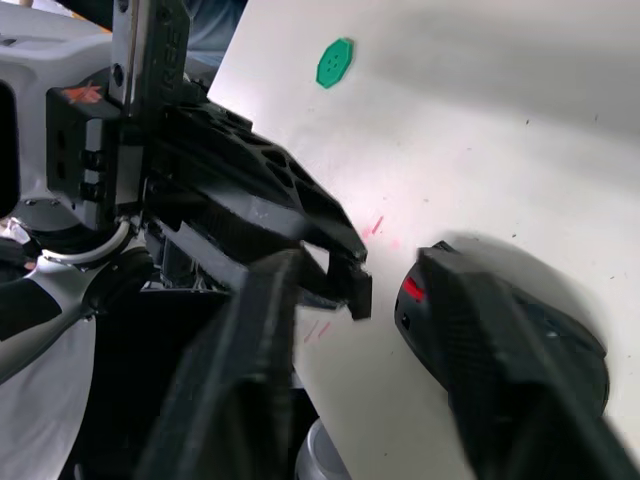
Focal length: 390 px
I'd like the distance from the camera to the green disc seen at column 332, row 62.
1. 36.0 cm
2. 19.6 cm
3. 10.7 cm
1
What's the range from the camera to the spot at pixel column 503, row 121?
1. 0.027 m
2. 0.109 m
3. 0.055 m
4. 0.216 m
4
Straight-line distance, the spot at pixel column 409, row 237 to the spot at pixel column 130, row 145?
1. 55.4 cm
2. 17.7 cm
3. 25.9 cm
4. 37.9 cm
2
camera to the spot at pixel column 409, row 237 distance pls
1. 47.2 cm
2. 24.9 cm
2
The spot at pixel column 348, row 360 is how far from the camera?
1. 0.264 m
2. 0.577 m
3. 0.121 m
1
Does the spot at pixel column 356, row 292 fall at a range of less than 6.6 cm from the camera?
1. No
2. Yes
1
